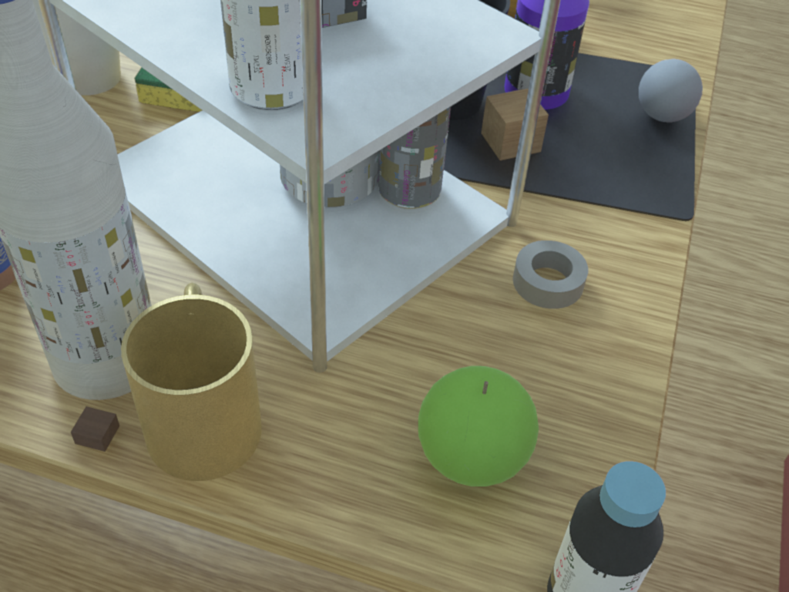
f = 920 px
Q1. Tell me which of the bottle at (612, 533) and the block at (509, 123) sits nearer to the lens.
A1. The bottle.

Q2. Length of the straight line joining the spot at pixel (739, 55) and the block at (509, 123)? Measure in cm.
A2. Roughly 195.7 cm.

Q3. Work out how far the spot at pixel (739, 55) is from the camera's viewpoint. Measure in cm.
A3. Roughly 248.9 cm.

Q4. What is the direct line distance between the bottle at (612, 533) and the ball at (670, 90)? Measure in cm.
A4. Roughly 49.0 cm.

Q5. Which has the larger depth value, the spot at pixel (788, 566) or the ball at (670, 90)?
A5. The spot at pixel (788, 566).

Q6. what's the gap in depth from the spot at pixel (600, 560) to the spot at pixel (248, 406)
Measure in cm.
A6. Roughly 9.5 cm.

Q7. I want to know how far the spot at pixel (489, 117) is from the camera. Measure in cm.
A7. Roughly 81.7 cm.

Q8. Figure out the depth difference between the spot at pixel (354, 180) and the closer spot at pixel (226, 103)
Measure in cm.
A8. Roughly 16.5 cm.

